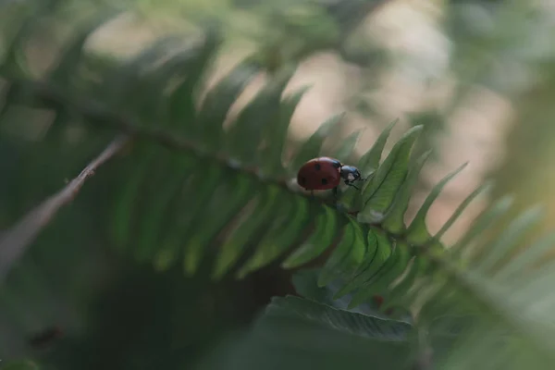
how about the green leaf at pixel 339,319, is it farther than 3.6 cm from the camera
Yep.

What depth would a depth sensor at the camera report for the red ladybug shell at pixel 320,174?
About 9.9 cm.

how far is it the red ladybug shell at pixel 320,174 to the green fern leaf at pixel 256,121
About 1.7 cm.

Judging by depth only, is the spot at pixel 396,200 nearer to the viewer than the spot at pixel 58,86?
Yep.

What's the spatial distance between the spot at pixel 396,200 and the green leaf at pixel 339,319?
About 1.5 cm.

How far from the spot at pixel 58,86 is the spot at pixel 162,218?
About 2.4 cm.

